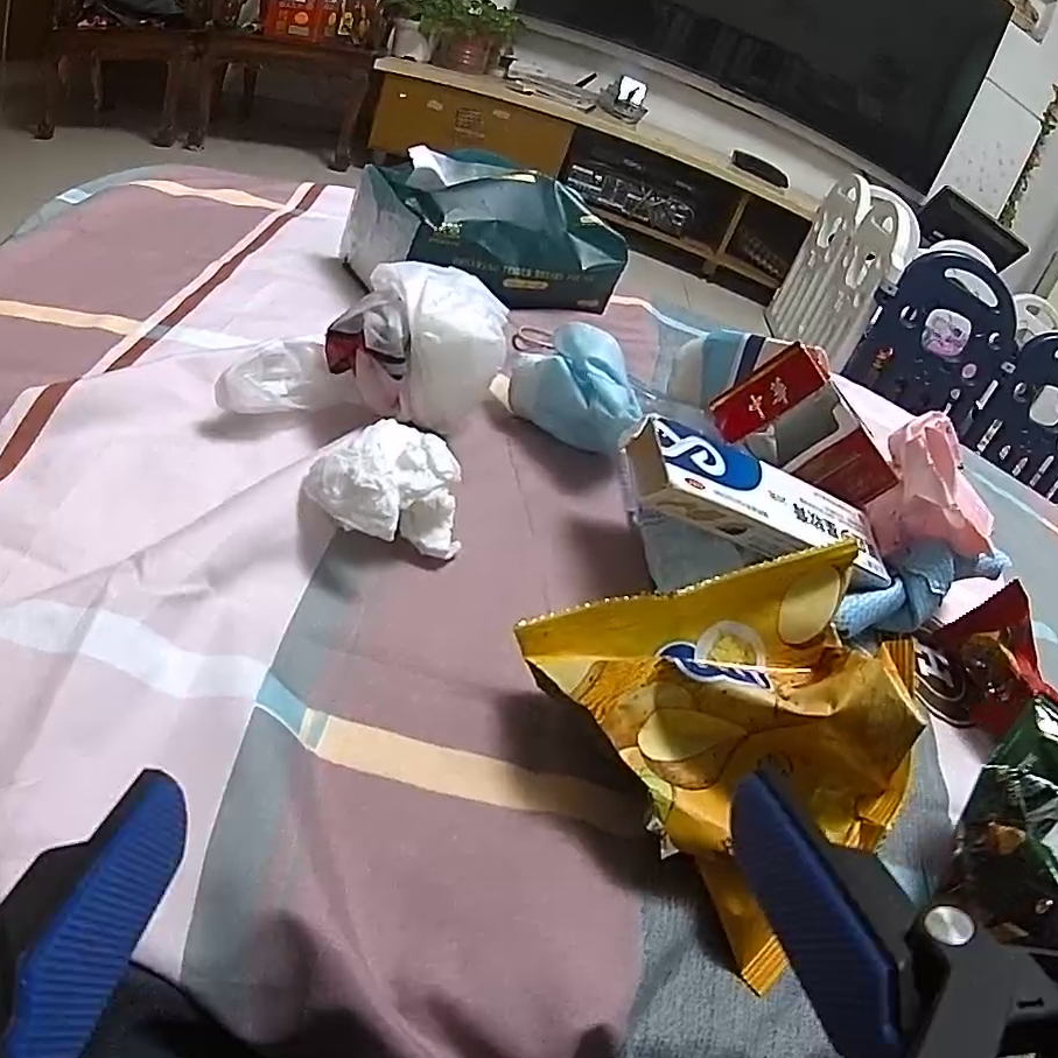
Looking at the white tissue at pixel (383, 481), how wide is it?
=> about 5.2 cm
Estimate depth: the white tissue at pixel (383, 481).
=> about 23.2 cm
